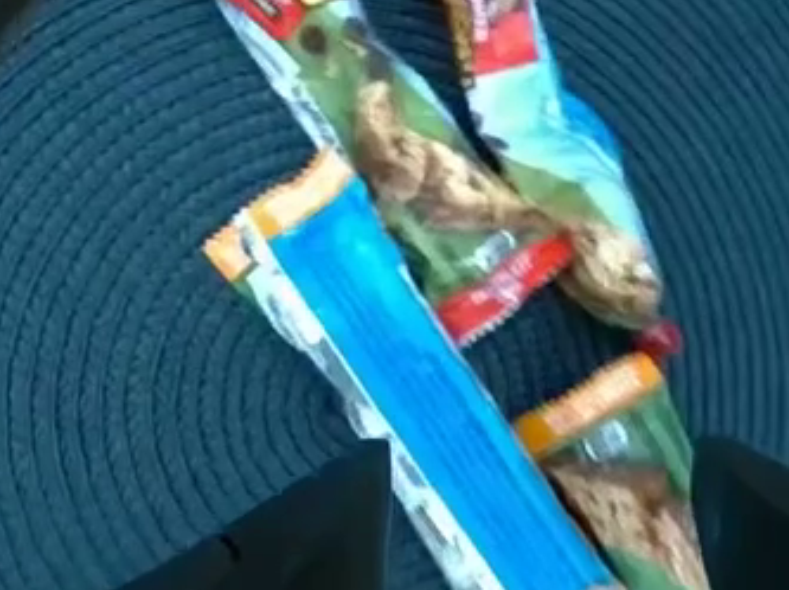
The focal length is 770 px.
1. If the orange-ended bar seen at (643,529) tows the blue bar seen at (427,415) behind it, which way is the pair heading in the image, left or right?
right
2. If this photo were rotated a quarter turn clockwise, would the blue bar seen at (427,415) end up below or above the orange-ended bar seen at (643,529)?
above
